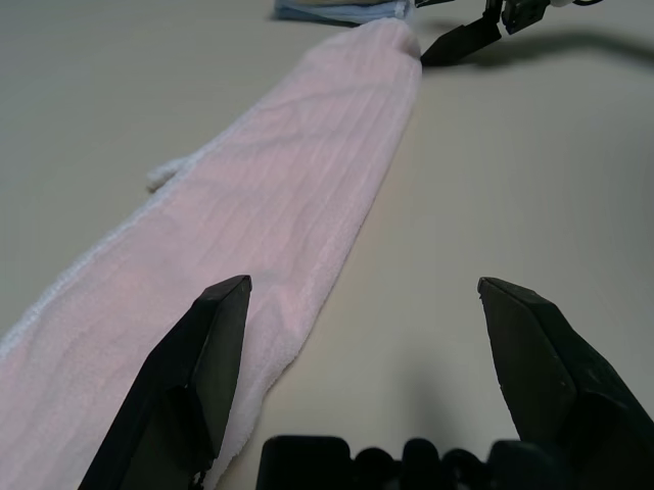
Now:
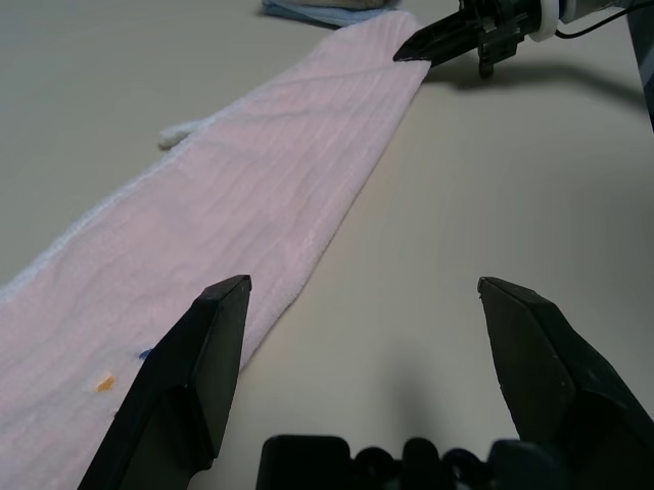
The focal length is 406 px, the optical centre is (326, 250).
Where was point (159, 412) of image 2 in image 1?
on the gripper
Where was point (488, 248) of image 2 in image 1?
[513, 268]
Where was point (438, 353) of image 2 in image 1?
[464, 400]
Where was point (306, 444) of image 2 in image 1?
on the gripper
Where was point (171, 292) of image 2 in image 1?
hidden
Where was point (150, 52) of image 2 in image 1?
[145, 79]
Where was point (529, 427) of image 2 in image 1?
on the gripper
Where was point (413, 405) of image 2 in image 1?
hidden
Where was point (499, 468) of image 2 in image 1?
on the gripper
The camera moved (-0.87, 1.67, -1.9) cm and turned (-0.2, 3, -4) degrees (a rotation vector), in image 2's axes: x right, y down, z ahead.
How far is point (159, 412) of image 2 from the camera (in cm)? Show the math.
In image 1: it moves with the camera, so can't triangulate
Depth by eye ≈ 7.3 cm
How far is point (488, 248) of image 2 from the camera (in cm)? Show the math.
In image 1: (513, 268)
Lens distortion: small
Without the rotation = (513, 268) rotated by (0.2, -3, 4) degrees = (486, 278)
Shift in y = 278 − 248 = 30 px
Pixels from centre = 278 − 250 = 28 px
Depth = (focal length × move down − pixels from centre × move ahead) ÷ shift = (406 × 1.67 − 28 × (-1.9)) ÷ 30 = (678.02 − (-53.2)) ÷ 30 = 731.22 ÷ 30 = 24.4 cm
